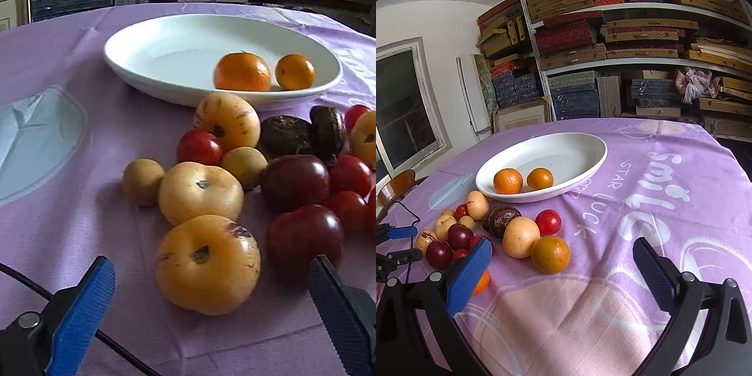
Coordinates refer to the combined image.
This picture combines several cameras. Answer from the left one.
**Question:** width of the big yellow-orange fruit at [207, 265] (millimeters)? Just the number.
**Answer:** 43

